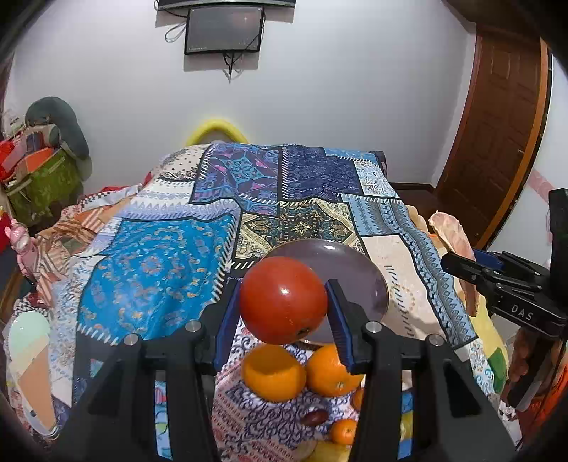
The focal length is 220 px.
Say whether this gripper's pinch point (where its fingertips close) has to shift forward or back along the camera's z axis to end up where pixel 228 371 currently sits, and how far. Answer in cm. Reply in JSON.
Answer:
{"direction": "forward", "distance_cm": 6.5}

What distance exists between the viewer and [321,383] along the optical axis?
172 mm

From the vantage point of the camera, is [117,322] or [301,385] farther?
[117,322]

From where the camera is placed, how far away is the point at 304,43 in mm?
903

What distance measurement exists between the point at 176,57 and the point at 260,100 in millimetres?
565

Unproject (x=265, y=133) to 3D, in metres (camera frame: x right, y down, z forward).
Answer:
(-0.118, -0.587, 1.242)

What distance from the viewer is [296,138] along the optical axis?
1311 mm

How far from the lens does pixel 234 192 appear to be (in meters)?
0.418

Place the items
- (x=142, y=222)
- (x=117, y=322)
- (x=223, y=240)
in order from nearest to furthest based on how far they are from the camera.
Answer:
(x=117, y=322), (x=223, y=240), (x=142, y=222)

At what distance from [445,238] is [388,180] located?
1.837 m

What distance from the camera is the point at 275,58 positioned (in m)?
0.942

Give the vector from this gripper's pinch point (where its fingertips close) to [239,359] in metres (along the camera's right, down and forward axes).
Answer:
(-0.050, 0.110, 0.079)

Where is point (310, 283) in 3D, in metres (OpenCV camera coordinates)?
(0.012, 0.026, 0.101)

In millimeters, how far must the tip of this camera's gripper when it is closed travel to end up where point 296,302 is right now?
38

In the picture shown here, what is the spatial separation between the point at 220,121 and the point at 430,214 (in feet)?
5.948

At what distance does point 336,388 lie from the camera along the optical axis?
6.64 inches

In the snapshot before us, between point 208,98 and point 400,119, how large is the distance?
137.8 centimetres

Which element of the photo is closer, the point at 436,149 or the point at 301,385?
the point at 301,385

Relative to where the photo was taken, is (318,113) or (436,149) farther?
(436,149)

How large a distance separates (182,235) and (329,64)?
128.6 cm

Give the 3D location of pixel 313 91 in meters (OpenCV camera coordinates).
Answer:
(0.172, -0.829, 1.125)

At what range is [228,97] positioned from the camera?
1035 mm

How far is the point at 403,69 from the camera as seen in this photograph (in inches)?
42.51

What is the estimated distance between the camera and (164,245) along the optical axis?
0.300 metres

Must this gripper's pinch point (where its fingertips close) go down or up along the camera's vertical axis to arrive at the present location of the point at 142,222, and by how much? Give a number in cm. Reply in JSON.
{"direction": "up", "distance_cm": 4.8}

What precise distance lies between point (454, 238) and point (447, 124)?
217.1cm

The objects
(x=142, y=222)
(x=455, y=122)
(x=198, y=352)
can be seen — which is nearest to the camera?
(x=198, y=352)
